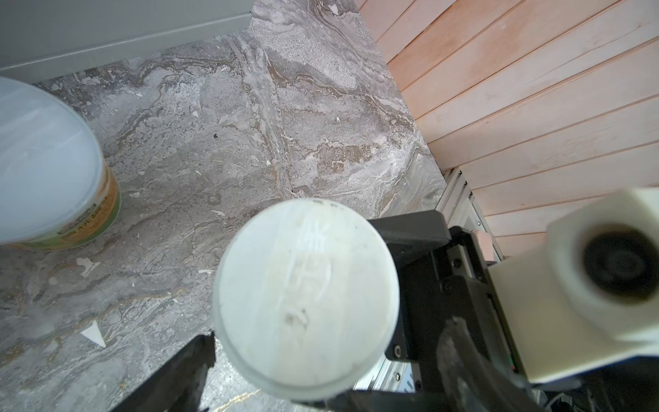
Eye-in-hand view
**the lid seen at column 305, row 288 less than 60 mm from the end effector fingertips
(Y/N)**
Y

